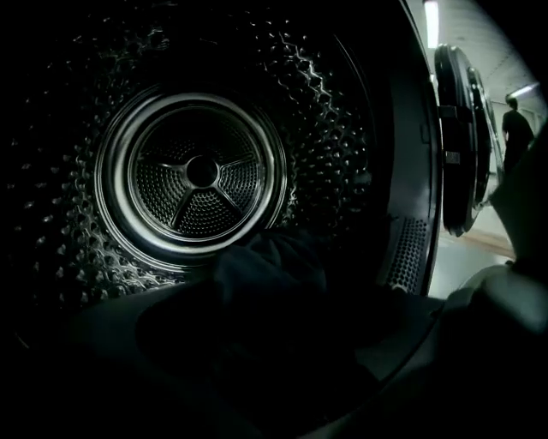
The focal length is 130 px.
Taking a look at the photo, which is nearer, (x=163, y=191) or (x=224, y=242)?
(x=163, y=191)

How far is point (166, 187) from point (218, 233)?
20.4 cm

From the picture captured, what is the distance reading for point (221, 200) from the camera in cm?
38.5

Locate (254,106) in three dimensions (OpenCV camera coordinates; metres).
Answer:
(-0.059, -0.363, 0.338)

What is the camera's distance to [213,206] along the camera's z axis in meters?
0.38

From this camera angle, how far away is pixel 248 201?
1.442 feet

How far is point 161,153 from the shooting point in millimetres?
259

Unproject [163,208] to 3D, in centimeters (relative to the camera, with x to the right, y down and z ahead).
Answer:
(-29.6, -2.9, 29.0)

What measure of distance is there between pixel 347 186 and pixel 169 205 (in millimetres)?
478

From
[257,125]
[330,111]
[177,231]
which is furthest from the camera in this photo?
[257,125]

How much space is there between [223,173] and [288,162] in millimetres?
234

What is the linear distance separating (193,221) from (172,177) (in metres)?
0.14

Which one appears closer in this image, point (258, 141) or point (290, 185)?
point (258, 141)

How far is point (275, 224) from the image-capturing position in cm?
47.4

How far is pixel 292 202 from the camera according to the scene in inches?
18.64

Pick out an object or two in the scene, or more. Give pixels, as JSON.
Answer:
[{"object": "dark garment", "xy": [274, 261]}, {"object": "person", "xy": [515, 129]}]

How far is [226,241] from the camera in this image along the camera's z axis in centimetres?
39.7

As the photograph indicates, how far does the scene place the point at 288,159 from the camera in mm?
442
